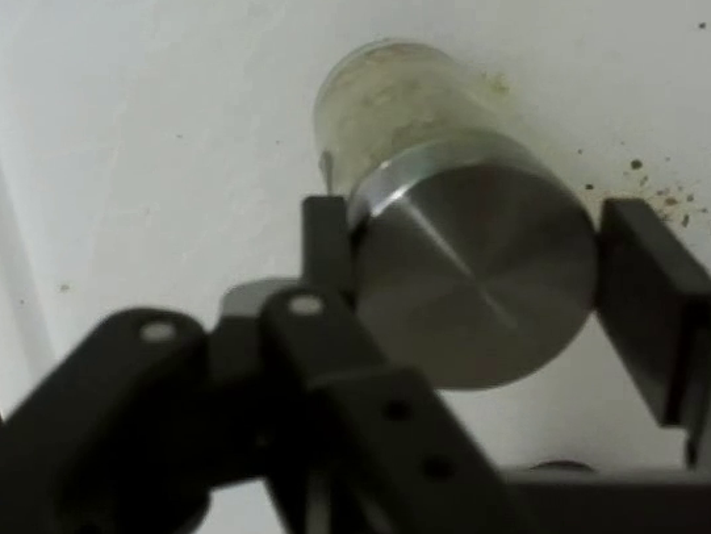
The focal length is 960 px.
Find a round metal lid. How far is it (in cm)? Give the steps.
Pixel: (476, 245)
Edges: (476, 165), (476, 388)
Apparent size = 388 − 165 = 223 px
Physical size ≈ 3.9 cm
Depth = focal length × physical size ÷ apparent size = 960 × 3.9 ÷ 223 = 16.8 cm
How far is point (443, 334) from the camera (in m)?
0.163
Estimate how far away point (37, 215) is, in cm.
26.9
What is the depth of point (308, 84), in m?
0.260
